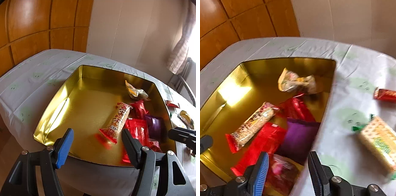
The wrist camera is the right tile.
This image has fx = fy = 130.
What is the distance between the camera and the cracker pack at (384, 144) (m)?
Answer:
The camera is 0.151 metres from the cracker pack at (384, 144).
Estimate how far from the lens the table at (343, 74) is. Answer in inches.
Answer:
Approximately 11.6 inches.
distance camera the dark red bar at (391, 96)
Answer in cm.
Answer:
Maybe 21.5 centimetres.
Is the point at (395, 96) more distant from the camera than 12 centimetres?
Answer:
yes
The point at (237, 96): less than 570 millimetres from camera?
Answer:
yes
